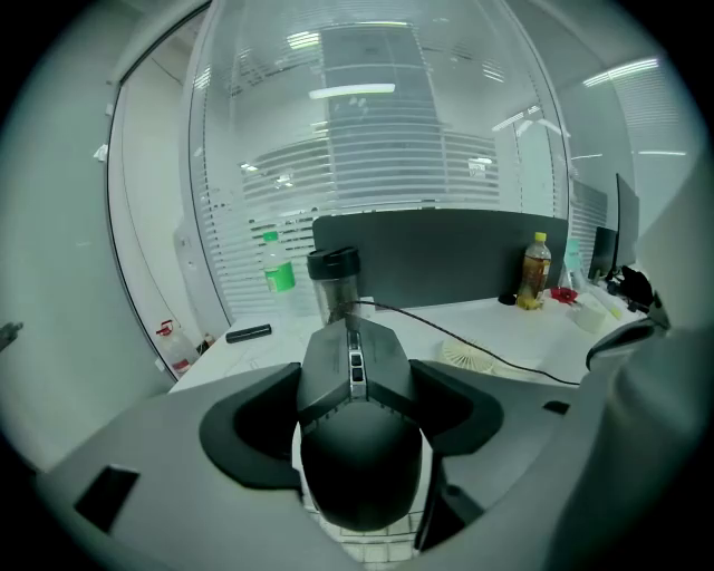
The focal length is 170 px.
Q1. how far is it the spot at pixel column 489, row 289 to the spot at pixel column 330, row 139
Measure in cm. Reply in plain English.
A1. approx 57.1 centimeters

Q2. What's the range from the camera to the spot at pixel column 489, row 289 (cm)? Reply in plain English.
A2. The camera is 39.7 centimeters from the spot at pixel column 489, row 289.

Q3. How far is the spot at pixel column 296, row 215 from me, looking through this camera (cm)? Reply in plain English.
A3. It's about 39.6 centimeters away.

Q4. Where along the depth axis is the spot at pixel column 258, row 301, counting from the camera (cm)? Reply in plain English.
A4. Depth: 47.6 centimeters.

